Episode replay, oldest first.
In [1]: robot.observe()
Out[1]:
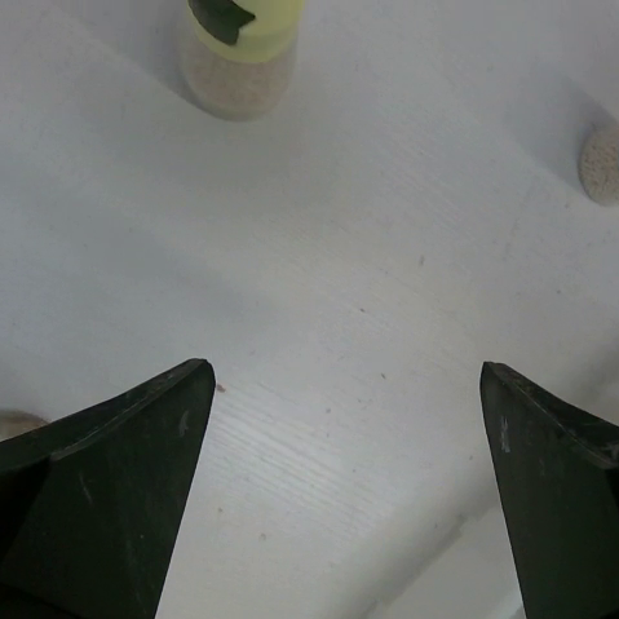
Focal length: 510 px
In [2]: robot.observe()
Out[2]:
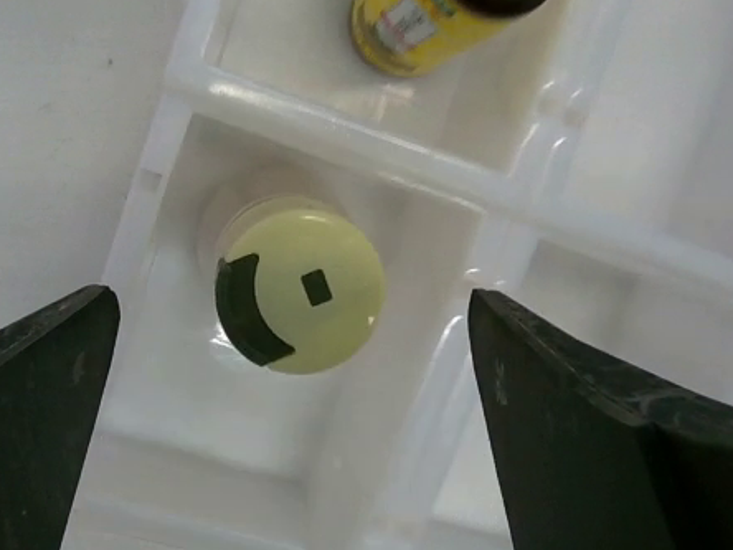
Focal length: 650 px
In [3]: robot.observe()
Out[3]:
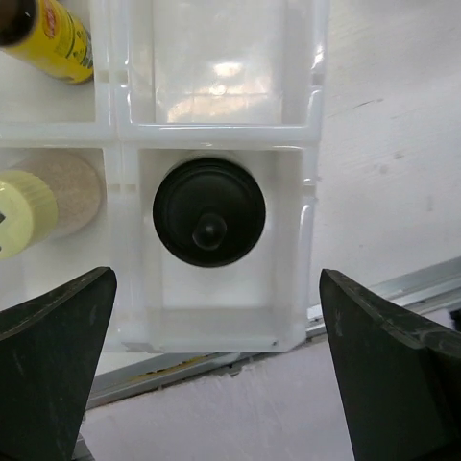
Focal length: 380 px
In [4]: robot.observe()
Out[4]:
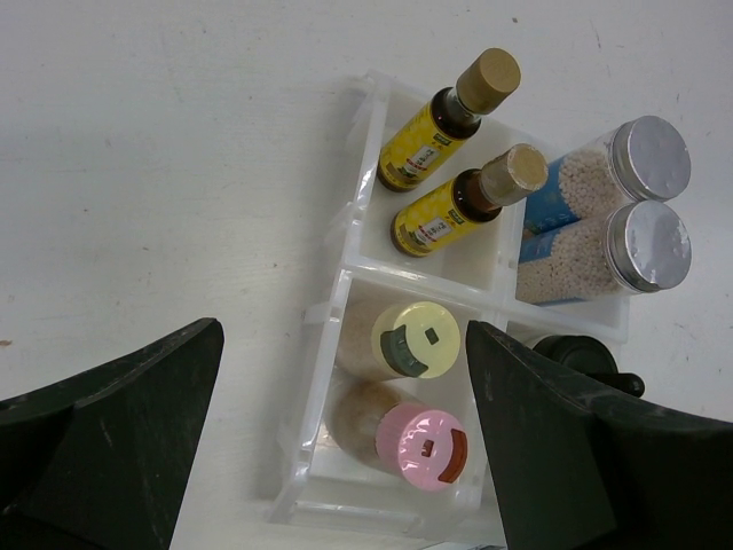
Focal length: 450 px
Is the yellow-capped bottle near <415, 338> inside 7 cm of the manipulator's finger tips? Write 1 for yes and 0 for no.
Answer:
0
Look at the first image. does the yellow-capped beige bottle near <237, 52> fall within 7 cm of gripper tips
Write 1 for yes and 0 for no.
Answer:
0
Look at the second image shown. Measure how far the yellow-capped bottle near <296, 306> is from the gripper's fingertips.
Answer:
2.9 cm
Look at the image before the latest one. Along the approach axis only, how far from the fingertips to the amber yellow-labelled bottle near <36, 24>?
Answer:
11.2 cm
